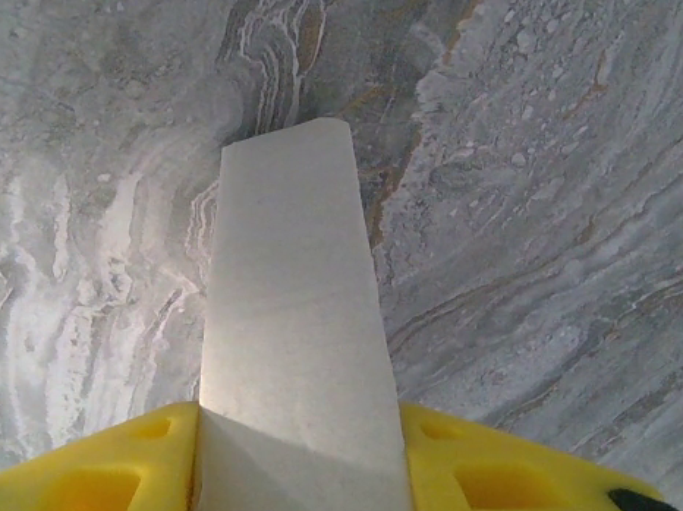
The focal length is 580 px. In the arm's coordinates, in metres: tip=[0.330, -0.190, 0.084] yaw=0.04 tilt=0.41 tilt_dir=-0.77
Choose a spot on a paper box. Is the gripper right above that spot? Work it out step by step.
Paper box: at (292, 290)
Where the gripper would land: (211, 176)
Offset right in the image ~ 0.005 m
Offset up in the image ~ 0.016 m, ignoring height (the point only appears below the landing spot because of the viewpoint)
Image right, in the arm's axes = (cos(yaw), sin(yaw)) = (cos(0.04), sin(0.04)) = (0.999, 0.040)
Image up, in the arm's axes = (-sin(yaw), cos(yaw)) = (-0.040, 0.999)
Move = offset right * image right + offset up * image up = 0.005 * (0.999, 0.040) + 0.016 * (-0.040, 0.999) = (0.004, 0.016) m
Target = tip + move = (0.330, -0.190) + (0.004, 0.016) = (0.334, -0.174) m
Length of the move = sqrt(0.004**2 + 0.016**2) = 0.016 m
Lined up (within 0.02 m)? 0.016 < 0.02, so yes
